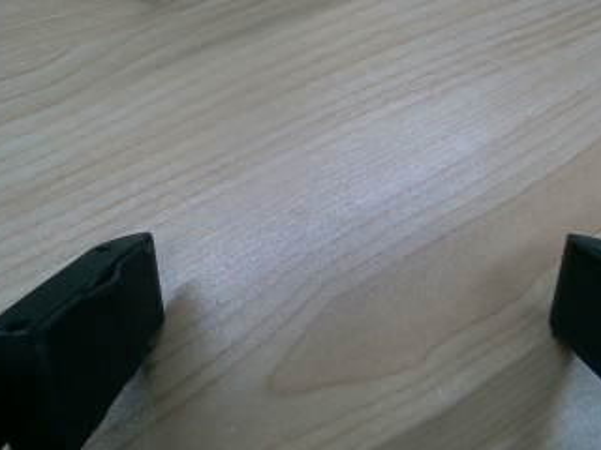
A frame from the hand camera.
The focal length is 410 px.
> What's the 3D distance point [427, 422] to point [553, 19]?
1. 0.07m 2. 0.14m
2. 0.14m
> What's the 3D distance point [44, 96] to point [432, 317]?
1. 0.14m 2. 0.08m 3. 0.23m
1. 0.14m
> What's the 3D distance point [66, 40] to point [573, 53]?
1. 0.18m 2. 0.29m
1. 0.18m
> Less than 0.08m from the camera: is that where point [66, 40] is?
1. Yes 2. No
2. No
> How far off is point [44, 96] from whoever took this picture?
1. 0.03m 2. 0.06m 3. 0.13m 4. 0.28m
3. 0.13m
